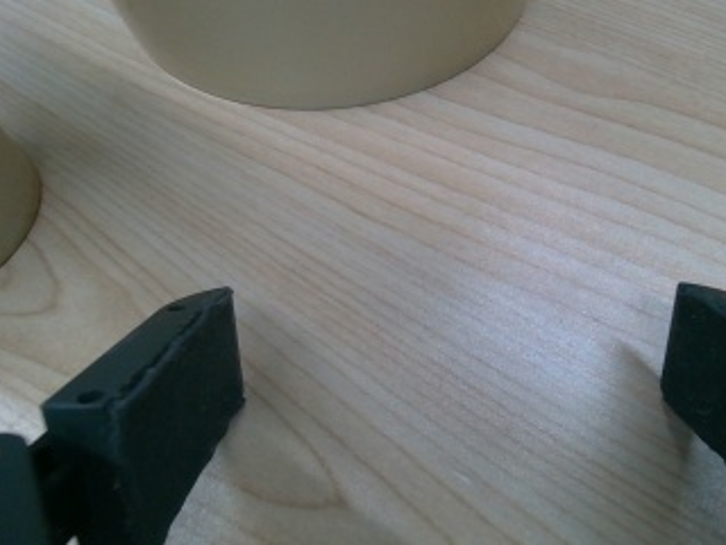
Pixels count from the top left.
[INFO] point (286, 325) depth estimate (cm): 10.8
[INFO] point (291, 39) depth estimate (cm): 11.7
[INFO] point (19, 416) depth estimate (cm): 10.3
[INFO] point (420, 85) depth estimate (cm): 13.6
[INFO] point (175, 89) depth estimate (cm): 14.6
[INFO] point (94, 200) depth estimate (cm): 12.8
